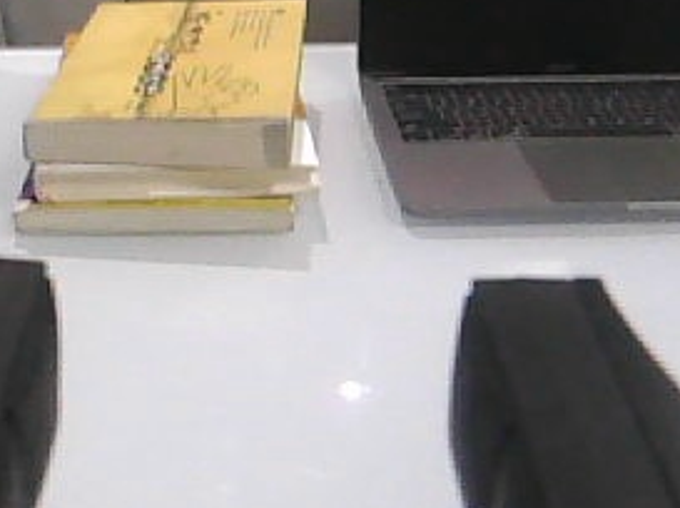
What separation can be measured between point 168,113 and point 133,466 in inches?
8.54

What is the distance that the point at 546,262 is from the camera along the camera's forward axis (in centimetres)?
65.5

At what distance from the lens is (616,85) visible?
0.857 meters

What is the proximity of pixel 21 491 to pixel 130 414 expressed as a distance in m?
0.436

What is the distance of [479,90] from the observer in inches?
33.14

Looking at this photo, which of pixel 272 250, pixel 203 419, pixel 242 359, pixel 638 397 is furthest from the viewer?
pixel 272 250

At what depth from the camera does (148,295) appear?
0.617 metres

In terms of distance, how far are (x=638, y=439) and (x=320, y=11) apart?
1.066m

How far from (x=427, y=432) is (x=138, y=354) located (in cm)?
13.8

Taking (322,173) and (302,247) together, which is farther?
(322,173)

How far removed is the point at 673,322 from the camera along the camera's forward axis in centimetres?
61.0

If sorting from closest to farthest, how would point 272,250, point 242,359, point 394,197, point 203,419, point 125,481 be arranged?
1. point 125,481
2. point 203,419
3. point 242,359
4. point 272,250
5. point 394,197

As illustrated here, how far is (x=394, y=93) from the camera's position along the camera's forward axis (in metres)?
0.834

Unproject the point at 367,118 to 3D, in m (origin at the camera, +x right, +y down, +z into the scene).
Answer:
(0.019, -0.090, 0.810)

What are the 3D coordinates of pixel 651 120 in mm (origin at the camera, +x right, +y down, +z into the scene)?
(201, -87, 801)

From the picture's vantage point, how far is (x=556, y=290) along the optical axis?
0.112 metres

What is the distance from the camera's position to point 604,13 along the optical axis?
865 millimetres

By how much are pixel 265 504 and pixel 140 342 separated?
0.407 ft

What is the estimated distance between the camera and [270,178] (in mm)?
666

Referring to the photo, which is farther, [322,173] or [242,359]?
[322,173]

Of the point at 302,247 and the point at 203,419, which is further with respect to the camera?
the point at 302,247

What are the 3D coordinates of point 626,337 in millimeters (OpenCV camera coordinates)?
(24, 7, 107)

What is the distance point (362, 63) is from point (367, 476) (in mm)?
417
